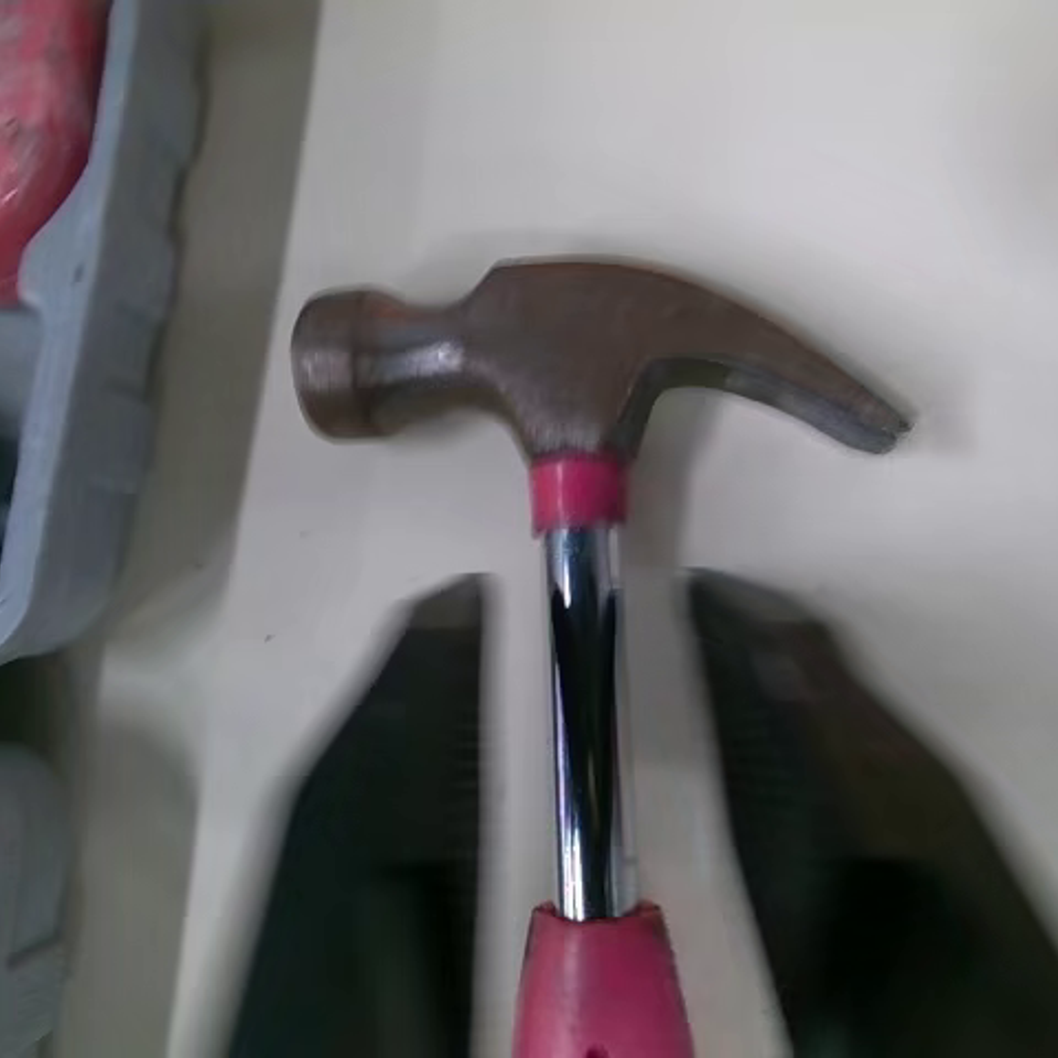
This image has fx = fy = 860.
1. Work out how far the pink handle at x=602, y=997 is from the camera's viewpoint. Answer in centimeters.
Close to 8.7 centimeters.
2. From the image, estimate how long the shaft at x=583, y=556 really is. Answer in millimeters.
I'd guess 42 millimeters.
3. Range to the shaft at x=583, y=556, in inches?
Depth: 3.8 inches.
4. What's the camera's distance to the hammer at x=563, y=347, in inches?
3.8 inches, roughly.
